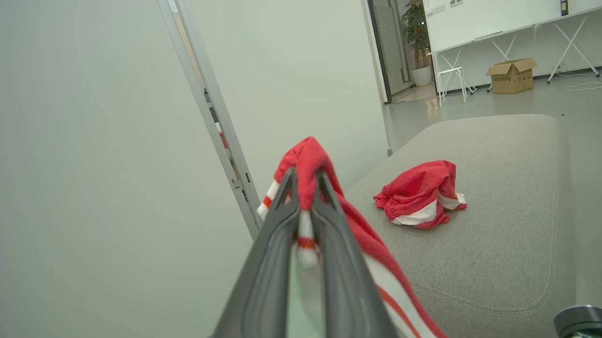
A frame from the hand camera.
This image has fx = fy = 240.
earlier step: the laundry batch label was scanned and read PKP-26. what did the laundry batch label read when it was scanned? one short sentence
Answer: the batch label read PKP-26.
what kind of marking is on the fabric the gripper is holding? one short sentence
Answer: it's red with white and red stripes.
Depth of the point at column 497, row 237 from the viewer? Measure in cm. Reply in plain English.
Answer: The distance from the camera to the point at column 497, row 237 is 43.4 centimeters.
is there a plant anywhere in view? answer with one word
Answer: yes
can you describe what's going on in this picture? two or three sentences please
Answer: a gripper is holding up a piece of red and white fabric in front of a grey upholstered surface, where another red and white cloth lies crumpled. in the background there's a pale floor with a cardboard box, a small white stool, a potted plant and a long white table.
